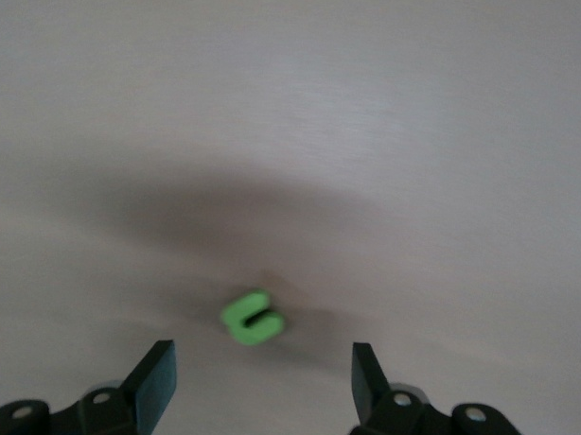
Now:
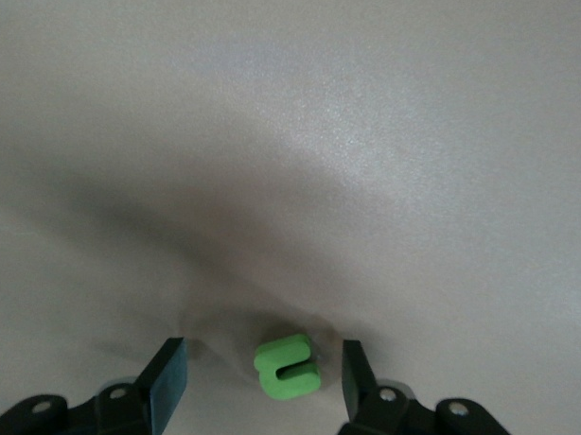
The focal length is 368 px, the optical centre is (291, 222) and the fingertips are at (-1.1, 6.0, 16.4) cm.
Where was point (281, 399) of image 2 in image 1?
[250, 344]
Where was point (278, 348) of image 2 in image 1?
[240, 302]
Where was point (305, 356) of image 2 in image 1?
[264, 304]
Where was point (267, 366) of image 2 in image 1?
[234, 319]
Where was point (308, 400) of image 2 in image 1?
[274, 342]
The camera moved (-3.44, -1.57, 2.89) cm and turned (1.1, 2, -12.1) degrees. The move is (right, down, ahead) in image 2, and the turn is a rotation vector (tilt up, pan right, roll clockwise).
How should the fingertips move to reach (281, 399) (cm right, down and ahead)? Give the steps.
Same point in image 1: (250, 344)
Lens distortion: small
Corrected for the turn = (250, 344) rotated by (-1.1, -2, 12.1) degrees = (211, 340)
Parallax in x = 211 − 281 = -70 px
Pixels from centre = 211 − 291 = -80 px
Depth = (focal length × move right − pixels from centre × move ahead) / parallax = (368 × (-3.44) − (-80) × 2.89) / (-70) = (-1265.92 − (-231.2)) / (-70) = -1034.72 / (-70) = 14.8 cm
Right of the camera = (x − centre x) × depth / focal length = (281 − 291) × 14.8 / 368 = -0.4 cm
Down from the camera = (y − centre y) × depth / focal length = (399 − 222) × 14.8 / 368 = 7.1 cm
From the fingertips = (right, down, depth) − fingertips = (-0.4, 7.1, 14.8) − (-1.1, 6.0, 16.4) = (0.7, 1.1, -1.6) cm
Is that point where the fingertips would close? maybe
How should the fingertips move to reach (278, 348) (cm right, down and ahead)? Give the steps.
Same point in image 1: (240, 302)
Lens distortion: small
Corrected for the turn = (240, 302) rotated by (-1.1, -2, 12.1) degrees = (210, 296)
Parallax in x = 210 − 278 = -68 px
Pixels from centre = 210 − 291 = -81 px
Depth = (focal length × move right − pixels from centre × move ahead) / parallax = (368 × (-3.44) − (-81) × 2.89) / (-68) = (-1265.92 − (-234.09)) / (-68) = -1031.83 / (-68) = 15.2 cm
Right of the camera = (x − centre x) × depth / focal length = (278 − 291) × 15.2 / 368 = -0.5 cm
Down from the camera = (y − centre y) × depth / focal length = (348 − 222) × 15.2 / 368 = 5.2 cm
From the fingertips = (right, down, depth) − fingertips = (-0.5, 5.2, 15.2) − (-1.1, 6.0, 16.4) = (0.6, -0.8, -1.2) cm
Is that point where the fingertips would close? yes
